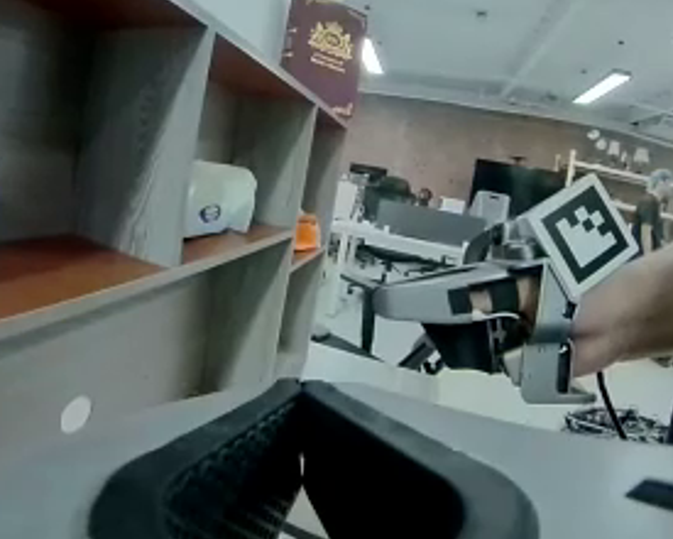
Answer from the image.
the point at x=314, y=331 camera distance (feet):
3.4
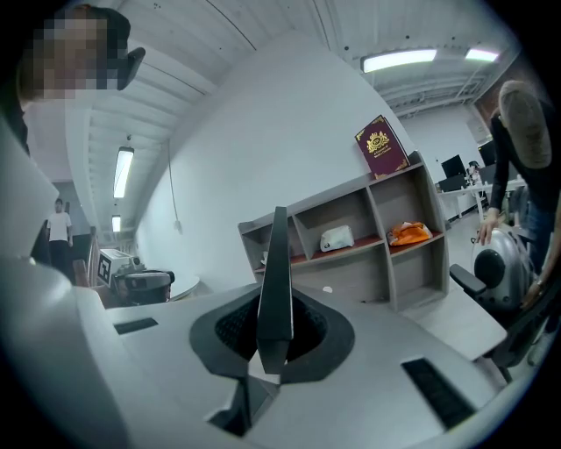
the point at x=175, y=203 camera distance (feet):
4.2
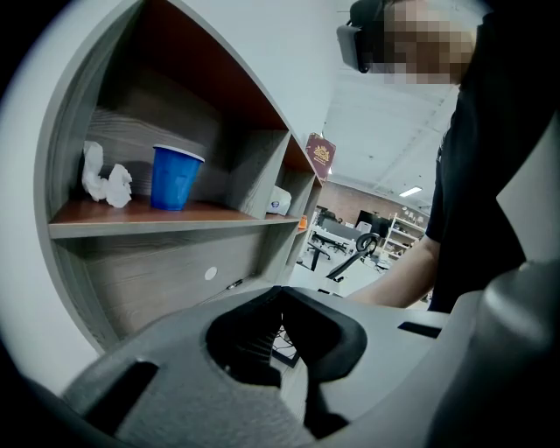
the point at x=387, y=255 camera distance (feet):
12.6
